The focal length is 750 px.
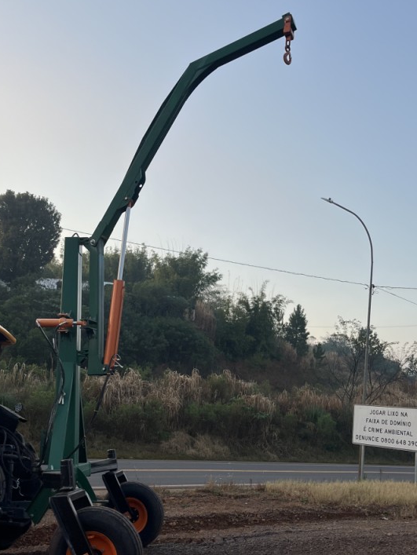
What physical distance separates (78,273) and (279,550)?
3144mm

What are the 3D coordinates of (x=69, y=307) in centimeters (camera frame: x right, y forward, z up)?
(-124, 656, -27)

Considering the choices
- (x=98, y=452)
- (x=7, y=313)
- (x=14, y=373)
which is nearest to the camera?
(x=98, y=452)

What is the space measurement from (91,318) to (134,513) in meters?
1.84

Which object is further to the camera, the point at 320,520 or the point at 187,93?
the point at 320,520

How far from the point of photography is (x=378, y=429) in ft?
60.3

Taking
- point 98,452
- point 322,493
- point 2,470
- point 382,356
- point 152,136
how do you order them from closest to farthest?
point 2,470, point 152,136, point 322,493, point 98,452, point 382,356

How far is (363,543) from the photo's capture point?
7470mm

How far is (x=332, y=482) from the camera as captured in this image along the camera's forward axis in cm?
1497

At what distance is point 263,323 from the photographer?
55128 mm

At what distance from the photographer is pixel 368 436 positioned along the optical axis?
18.5 meters

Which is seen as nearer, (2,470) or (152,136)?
(2,470)

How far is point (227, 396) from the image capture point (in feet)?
107

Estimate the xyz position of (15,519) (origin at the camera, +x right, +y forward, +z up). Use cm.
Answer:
(-149, 560, -186)

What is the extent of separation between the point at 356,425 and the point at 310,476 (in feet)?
11.7

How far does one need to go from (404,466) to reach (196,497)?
2197cm

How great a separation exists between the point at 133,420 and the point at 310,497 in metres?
16.2

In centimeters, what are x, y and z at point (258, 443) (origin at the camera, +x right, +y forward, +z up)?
(211, 3127, -701)

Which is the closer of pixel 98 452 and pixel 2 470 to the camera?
pixel 2 470

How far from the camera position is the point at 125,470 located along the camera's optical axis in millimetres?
18772

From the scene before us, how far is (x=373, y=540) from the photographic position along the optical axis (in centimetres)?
767

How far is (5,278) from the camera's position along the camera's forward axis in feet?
144

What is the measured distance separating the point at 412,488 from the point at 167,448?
15.2 meters
